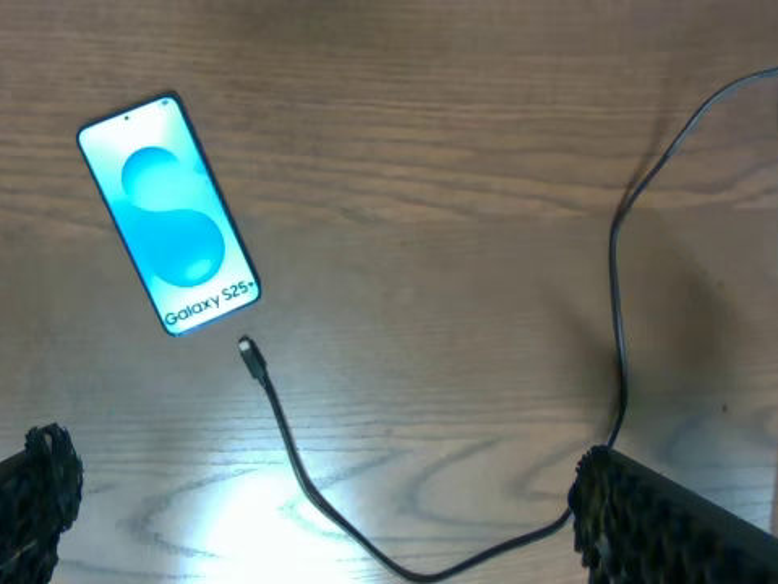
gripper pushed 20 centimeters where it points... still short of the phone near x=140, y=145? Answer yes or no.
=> yes
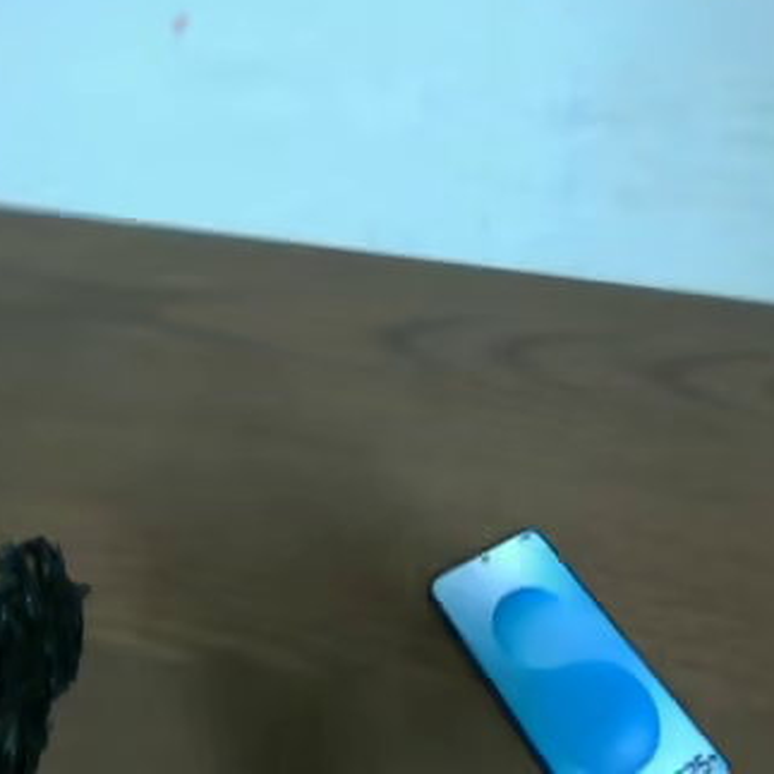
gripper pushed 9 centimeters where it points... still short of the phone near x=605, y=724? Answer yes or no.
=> yes
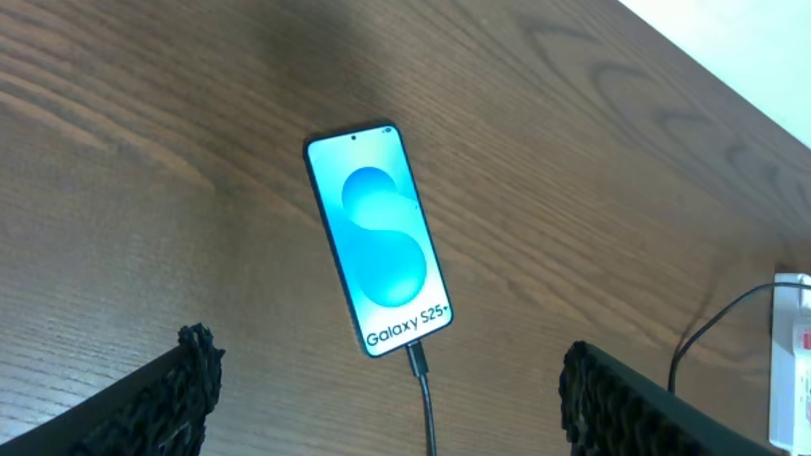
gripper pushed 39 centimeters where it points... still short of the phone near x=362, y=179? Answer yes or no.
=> no
